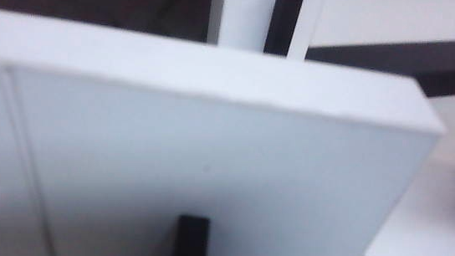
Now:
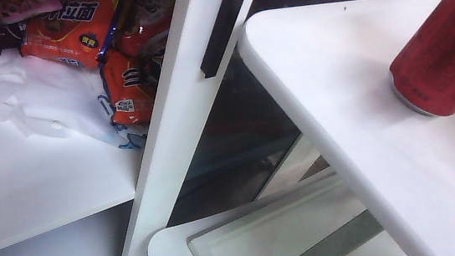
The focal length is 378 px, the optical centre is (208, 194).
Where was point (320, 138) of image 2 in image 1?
out of view
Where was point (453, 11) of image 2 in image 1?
out of view
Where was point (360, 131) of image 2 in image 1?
out of view
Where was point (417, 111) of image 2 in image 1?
out of view
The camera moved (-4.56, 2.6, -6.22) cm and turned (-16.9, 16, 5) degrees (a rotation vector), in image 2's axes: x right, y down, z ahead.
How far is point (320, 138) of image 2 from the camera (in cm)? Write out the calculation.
In image 1: out of view, so can't triangulate
Estimated depth ≈ 26.6 cm
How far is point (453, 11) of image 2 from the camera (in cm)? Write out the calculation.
In image 1: out of view, so can't triangulate
Estimated depth ≈ 25.6 cm
